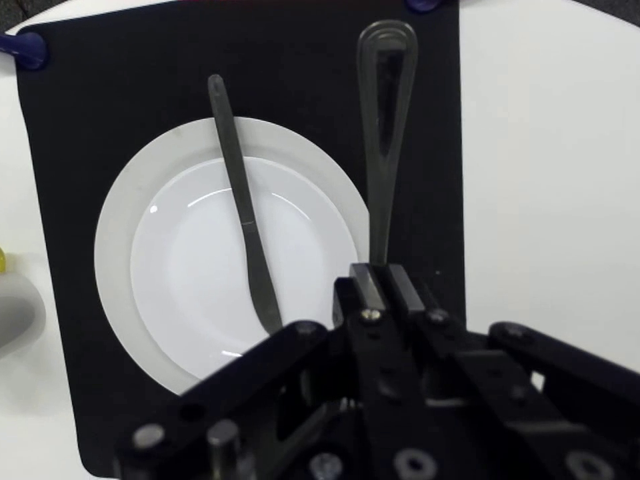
> What's the as-the-crow-flies distance from the point at (393, 415) to the fork located at (382, 160)?
11.5 cm
> Going by depth from the camera, is the fork located at (382, 160) the nearer one relative to the point at (299, 261)? Reply YES or NO.
YES
> How far are the point at (78, 77) and the point at (419, 24) from each other?
28.2 cm
> How far does the point at (78, 77) lie from the point of view of this shot?
40.7 cm
> Checking: how far is the point at (383, 315) from my camera right now?
13.1 cm
> Is the point at (419, 24) nearer the camera than the point at (393, 415) is? Reply YES or NO.
NO
> Depth reading at the point at (569, 213)?
36.4 cm
